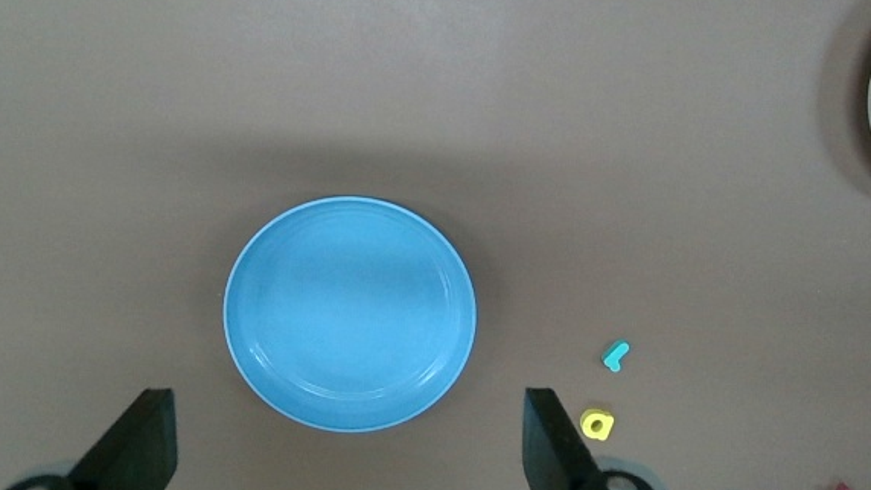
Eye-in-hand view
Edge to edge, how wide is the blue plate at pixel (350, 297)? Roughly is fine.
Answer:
Maybe 20 centimetres.
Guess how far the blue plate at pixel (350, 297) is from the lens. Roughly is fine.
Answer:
Estimated at 48 centimetres.
